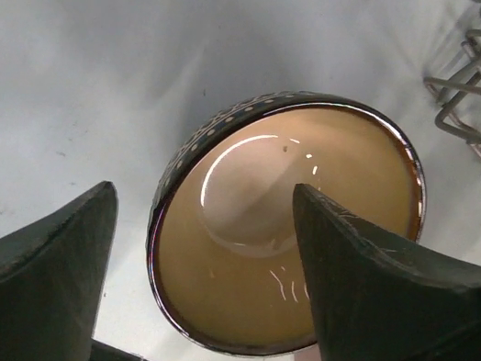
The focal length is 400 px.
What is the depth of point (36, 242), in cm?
9.0
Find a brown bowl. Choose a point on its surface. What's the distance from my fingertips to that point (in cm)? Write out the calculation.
Where the fingertips would meet: at (200, 193), depth ≈ 14.9 cm
Brown bowl: at (291, 138), depth ≈ 18.9 cm
Forward = object depth - fingertip depth = 18.9 - 14.9 = 4.0 cm
Right of the fingertips ≈ 4.3 cm
Down from the fingertips ≈ -2.1 cm
Straight-line distance = sqrt(forward^2 + right^2 + down^2) = sqrt(4.0^2 + 4.3^2 + (-2.1)^2) = 6.2 cm
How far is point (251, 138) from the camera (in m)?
0.189
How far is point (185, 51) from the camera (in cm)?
17.4
